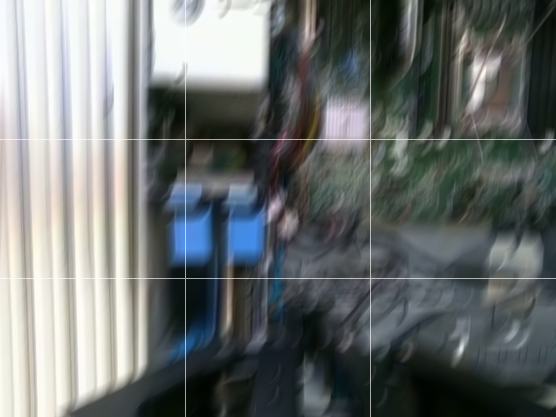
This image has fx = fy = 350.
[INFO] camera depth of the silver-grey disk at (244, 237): 0.20 m
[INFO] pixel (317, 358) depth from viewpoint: 0.12 m
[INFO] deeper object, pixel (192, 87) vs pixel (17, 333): pixel (17, 333)
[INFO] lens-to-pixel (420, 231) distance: 0.38 m
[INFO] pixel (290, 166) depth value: 0.26 m
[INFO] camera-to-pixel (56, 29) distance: 0.32 m
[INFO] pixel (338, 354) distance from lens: 0.10 m
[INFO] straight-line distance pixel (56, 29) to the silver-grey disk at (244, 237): 0.29 m
